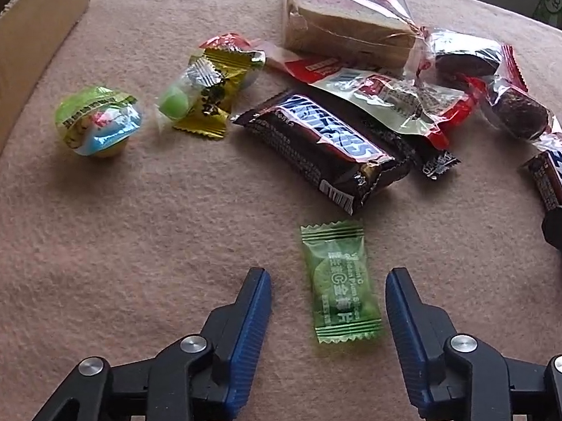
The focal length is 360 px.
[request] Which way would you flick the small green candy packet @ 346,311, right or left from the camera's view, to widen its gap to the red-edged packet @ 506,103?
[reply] Left.
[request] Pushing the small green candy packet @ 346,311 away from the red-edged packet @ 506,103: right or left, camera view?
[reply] Left.
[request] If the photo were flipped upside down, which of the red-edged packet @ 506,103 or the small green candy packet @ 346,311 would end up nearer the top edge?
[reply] The small green candy packet.
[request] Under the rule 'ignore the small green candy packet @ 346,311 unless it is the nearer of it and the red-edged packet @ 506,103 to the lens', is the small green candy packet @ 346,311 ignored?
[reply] No.
